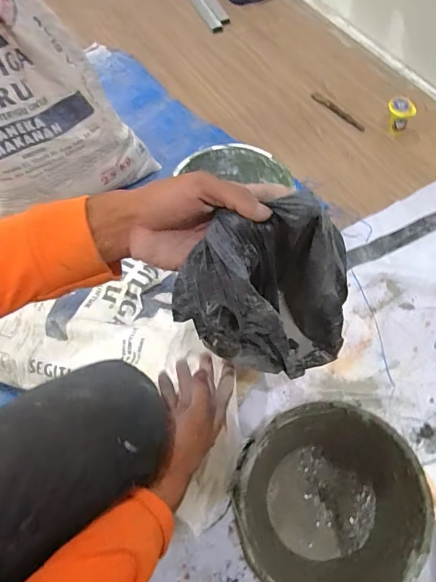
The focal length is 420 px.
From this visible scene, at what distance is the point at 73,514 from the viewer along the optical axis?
0.403 metres

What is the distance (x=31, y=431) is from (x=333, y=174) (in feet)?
3.066

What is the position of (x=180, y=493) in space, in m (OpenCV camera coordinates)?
(-0.036, 0.207, 0.439)

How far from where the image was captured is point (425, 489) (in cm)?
53.8

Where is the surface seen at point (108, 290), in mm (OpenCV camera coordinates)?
(-184, -1, 747)

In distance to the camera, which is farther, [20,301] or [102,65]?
[102,65]

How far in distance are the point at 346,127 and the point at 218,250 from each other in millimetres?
1014

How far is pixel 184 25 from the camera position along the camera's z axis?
62.40 inches

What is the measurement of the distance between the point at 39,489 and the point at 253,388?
1.489 ft

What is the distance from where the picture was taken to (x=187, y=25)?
1.572m

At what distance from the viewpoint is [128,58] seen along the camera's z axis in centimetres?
141.5

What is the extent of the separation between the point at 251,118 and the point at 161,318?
85.2 cm

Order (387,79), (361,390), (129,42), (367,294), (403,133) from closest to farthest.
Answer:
1. (361,390)
2. (367,294)
3. (403,133)
4. (387,79)
5. (129,42)

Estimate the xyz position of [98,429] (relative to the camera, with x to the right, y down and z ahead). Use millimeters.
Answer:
(-109, 129, 410)

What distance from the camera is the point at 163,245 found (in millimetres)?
380

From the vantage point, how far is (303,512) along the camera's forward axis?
679 mm

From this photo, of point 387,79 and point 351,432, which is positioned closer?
point 351,432

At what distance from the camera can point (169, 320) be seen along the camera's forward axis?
678 millimetres

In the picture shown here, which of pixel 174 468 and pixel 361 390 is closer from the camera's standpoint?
pixel 174 468

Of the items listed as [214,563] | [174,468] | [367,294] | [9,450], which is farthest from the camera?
[367,294]

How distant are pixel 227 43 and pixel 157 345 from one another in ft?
4.093

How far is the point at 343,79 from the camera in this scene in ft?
4.222

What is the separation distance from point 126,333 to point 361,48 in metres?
1.328
